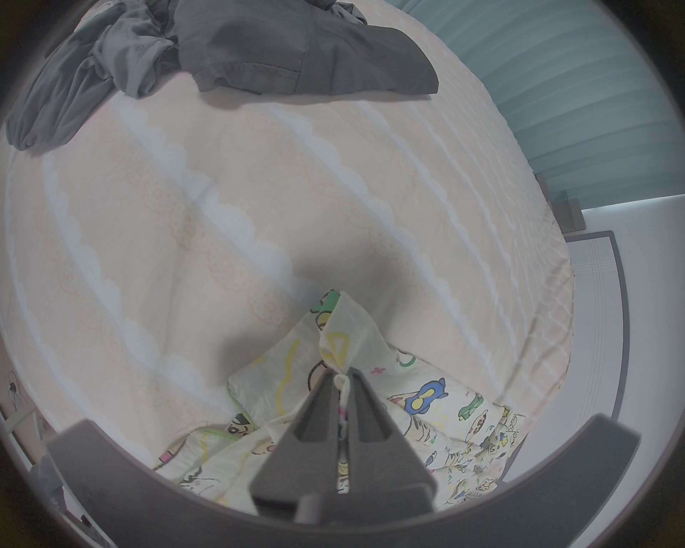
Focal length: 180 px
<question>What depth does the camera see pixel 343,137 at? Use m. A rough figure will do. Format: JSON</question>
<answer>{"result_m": 0.12}</answer>
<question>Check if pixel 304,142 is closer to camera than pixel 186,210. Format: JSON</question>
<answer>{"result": false}</answer>
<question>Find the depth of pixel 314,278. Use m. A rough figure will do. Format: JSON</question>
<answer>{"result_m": 0.10}</answer>
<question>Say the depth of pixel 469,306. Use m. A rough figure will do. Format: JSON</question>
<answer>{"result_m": 0.17}</answer>
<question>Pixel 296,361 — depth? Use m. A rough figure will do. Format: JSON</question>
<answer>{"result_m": 0.09}</answer>
